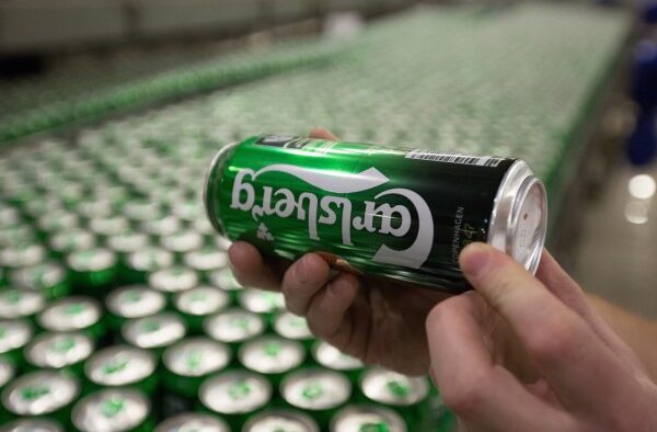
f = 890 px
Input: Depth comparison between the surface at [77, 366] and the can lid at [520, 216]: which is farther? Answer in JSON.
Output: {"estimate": "surface at [77, 366]"}
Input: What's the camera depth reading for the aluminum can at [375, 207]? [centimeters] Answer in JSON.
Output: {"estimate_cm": 42.9}
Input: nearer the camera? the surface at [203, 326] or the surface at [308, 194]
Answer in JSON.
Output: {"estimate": "surface at [308, 194]"}
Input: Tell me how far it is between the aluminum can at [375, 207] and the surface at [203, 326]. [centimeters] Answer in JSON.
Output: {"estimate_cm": 14.4}
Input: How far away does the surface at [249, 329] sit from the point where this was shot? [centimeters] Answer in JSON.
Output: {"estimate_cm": 51.4}
